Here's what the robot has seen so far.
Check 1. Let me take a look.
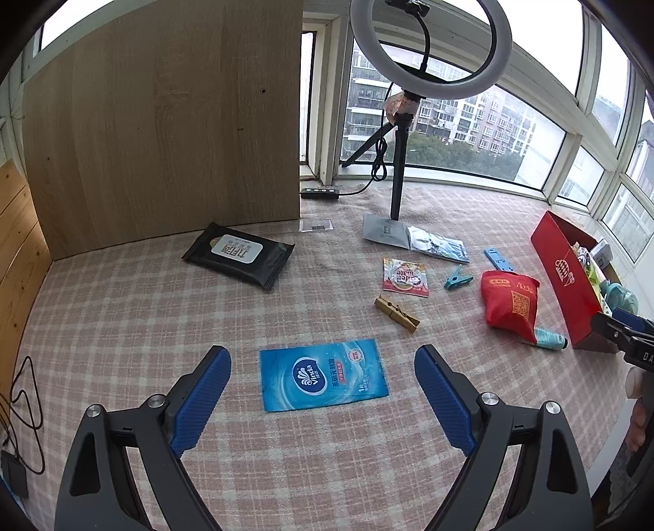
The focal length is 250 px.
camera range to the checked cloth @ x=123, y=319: 25 centimetres
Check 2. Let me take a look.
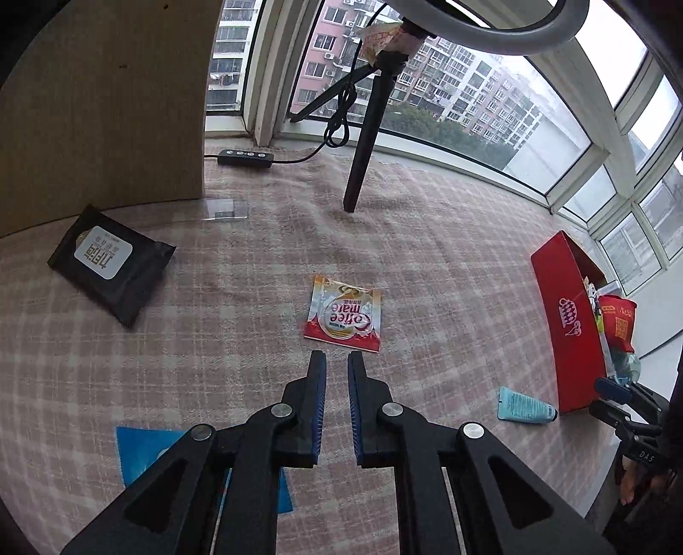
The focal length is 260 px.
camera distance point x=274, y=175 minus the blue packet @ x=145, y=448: 17 centimetres
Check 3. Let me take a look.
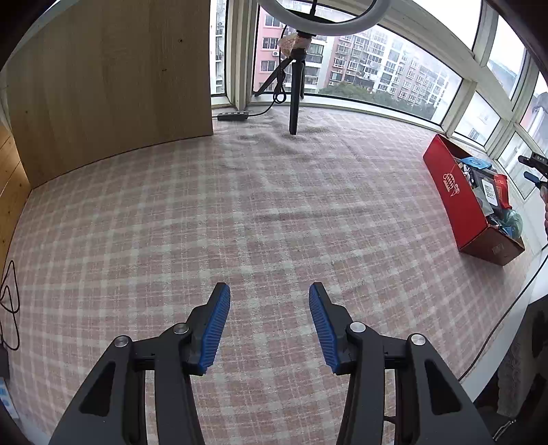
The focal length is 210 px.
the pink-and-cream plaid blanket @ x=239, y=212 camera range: 28 centimetres
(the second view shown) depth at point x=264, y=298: 21 centimetres
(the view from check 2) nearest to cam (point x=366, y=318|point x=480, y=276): point x=366, y=318
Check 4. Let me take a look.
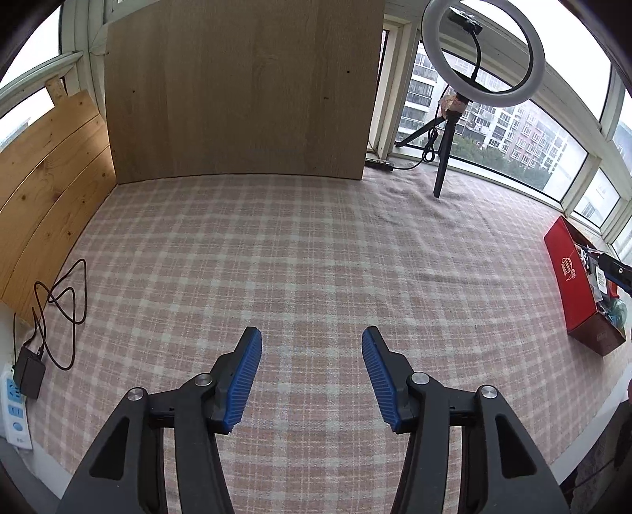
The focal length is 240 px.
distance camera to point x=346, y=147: 39 centimetres
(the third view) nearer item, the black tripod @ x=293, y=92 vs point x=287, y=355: point x=287, y=355
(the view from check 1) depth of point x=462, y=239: 41 centimetres
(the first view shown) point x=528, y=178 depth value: 62 centimetres
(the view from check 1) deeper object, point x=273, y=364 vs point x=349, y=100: point x=349, y=100
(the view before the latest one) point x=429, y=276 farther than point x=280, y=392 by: 8 centimetres
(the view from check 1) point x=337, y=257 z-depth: 35 centimetres
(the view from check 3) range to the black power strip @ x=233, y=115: 41 centimetres
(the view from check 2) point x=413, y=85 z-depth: 32 centimetres
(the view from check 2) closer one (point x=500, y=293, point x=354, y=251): point x=354, y=251
